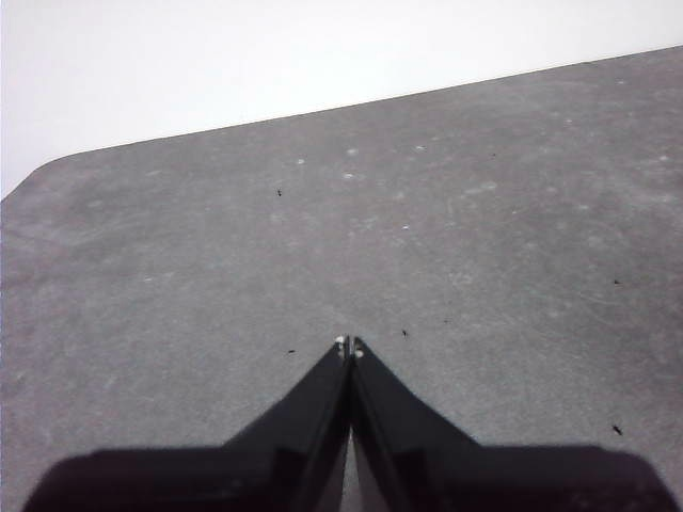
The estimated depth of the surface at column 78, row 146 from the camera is 726 millimetres.
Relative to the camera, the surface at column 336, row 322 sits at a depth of 330 millimetres.
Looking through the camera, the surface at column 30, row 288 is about 420 millimetres away.
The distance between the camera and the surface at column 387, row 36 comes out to 716 millimetres.
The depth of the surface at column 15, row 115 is 689 millimetres.
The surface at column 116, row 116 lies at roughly 712 millimetres from the camera.
